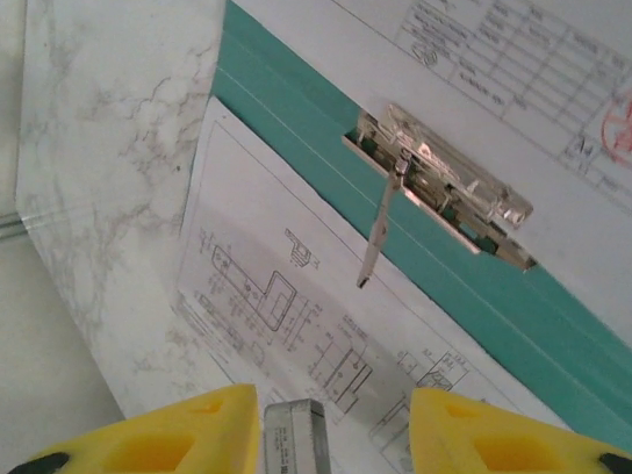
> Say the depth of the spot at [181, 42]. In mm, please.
285 millimeters
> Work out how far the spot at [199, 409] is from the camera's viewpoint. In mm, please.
80 millimeters
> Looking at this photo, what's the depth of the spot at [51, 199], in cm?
57.2 centimeters
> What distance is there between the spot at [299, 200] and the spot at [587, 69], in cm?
15.1 centimeters
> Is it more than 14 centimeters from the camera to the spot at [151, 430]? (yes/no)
no
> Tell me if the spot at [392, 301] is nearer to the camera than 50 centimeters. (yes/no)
yes
